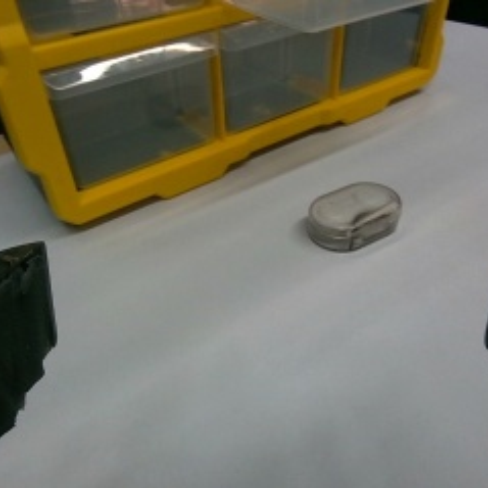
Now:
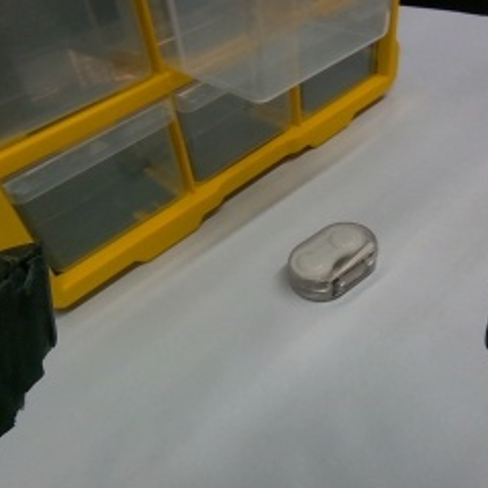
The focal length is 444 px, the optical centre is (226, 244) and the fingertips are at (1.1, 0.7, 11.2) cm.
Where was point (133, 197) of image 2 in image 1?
[161, 139]
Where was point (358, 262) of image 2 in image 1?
[380, 216]
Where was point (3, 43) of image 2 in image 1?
out of view
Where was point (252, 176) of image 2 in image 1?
[282, 138]
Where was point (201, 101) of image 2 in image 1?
[245, 42]
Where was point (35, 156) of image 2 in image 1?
[78, 56]
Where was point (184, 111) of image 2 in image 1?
[228, 49]
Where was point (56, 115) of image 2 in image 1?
[104, 22]
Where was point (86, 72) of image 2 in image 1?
out of view
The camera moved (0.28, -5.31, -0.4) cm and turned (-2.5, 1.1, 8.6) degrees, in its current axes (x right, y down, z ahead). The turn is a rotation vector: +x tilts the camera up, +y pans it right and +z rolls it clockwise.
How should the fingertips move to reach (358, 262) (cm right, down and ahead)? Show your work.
Same point in image 1: (380, 216)
Lens distortion: small
With the camera's turn undone = (380, 216) rotated by (2.5, -1.1, -8.6) degrees = (364, 175)
Shift in y = 175 − 262 = -87 px
Pixels from centre = 175 − 244 = -69 px
Depth = (focal length × move down − pixels from centre × move ahead) / shift = (444 × (-5.31) − (-69) × (-0.4)) / (-87) = (-2357.64 − 27.6) / (-87) = -2385.24 / (-87) = 27.4 cm
Right of the camera = (x − centre x) × depth / focal length = (358 − 226) × 27.4 / 444 = 8.1 cm
Down from the camera = (y − centre y) × depth / focal length = (262 − 244) × 27.4 / 444 = 1.1 cm
From the fingertips = (right, down, depth) − fingertips = (8.1, 1.1, 27.4) − (1.1, 0.7, 11.2) = (7.0, 0.4, 16.2) cm
If I closed now, would that point be between the fingertips? no
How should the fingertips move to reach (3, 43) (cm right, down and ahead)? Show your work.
Same point in image 1: out of view, so can't triangulate
Depth by eye ≈ 22.3 cm
Right of the camera ≈ -11.4 cm
Down from the camera ≈ -10.2 cm
From the fingertips = (right, down, depth) − fingertips = (-11.4, -10.2, 22.3) − (1.1, 0.7, 11.2) = (-12.5, -10.9, 11.1) cm
If I closed now, would that point be between the fingertips? no
